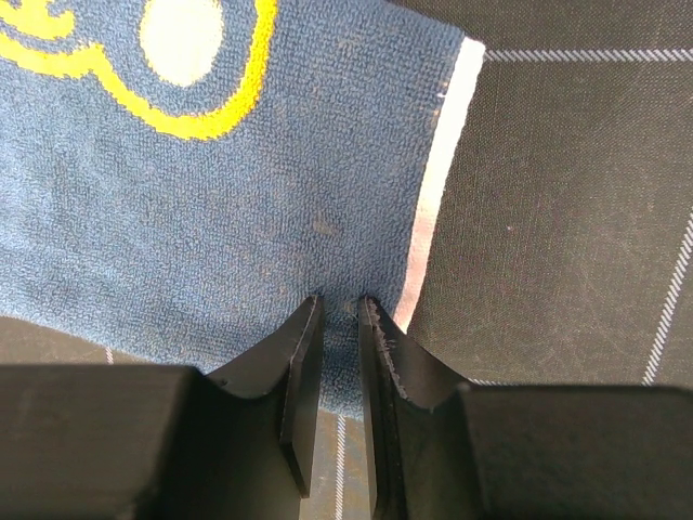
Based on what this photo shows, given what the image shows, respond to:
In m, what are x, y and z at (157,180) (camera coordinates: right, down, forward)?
(-0.062, -0.026, 0.138)

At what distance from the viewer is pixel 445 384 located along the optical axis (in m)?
0.077

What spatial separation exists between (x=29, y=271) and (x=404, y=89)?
0.489 feet

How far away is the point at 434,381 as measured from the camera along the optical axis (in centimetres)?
7.8

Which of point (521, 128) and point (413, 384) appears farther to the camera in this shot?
point (521, 128)

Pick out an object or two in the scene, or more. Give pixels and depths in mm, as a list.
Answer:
- navy cloth (217, 195): 137 mm
- white hem (439, 184): 134 mm

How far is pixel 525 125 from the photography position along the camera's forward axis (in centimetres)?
12.6

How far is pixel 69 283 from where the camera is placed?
0.509 ft

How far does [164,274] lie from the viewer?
0.150m

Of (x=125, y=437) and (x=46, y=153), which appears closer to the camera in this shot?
(x=125, y=437)

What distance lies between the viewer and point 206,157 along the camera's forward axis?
0.133m

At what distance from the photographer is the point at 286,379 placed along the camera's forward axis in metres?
0.079

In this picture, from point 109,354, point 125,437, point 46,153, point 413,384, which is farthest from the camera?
point 109,354

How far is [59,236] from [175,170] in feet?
0.181

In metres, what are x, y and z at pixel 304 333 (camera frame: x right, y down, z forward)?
(-0.011, 0.019, 0.107)

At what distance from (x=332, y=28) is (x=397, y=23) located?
0.73 inches

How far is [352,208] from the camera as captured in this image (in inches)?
5.21

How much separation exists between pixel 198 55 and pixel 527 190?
106mm
